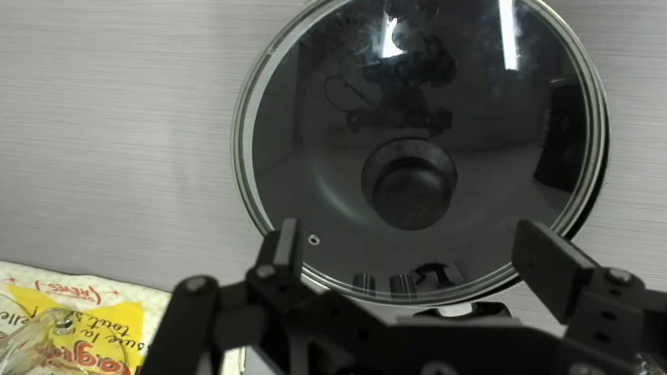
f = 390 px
1. Need depth of the spot at pixel (160, 218) from the camera.
~46.9 centimetres
2. Depth of the spot at pixel (238, 316) from the viewer?
~11.0 centimetres
3. What's the distance to the spot at pixel (632, 243) from the camera position?
~38.0 centimetres
